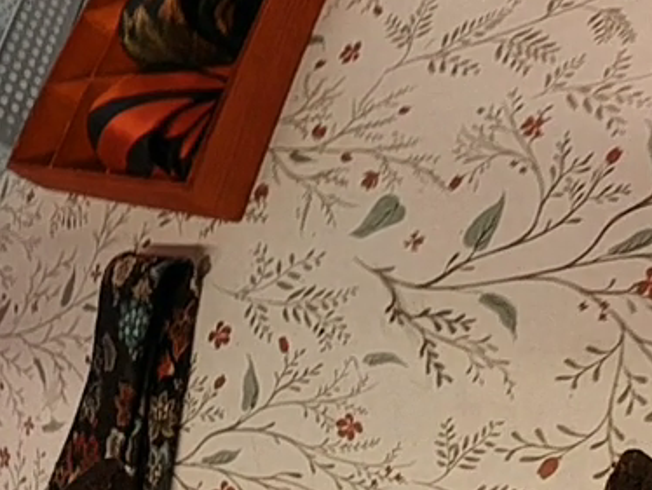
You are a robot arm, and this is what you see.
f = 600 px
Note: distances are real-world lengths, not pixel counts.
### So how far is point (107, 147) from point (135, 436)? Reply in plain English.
The distance is about 180 mm.

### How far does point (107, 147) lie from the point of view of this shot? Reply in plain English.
351 mm, roughly.

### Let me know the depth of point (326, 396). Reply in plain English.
About 306 mm.

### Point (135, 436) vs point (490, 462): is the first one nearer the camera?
no

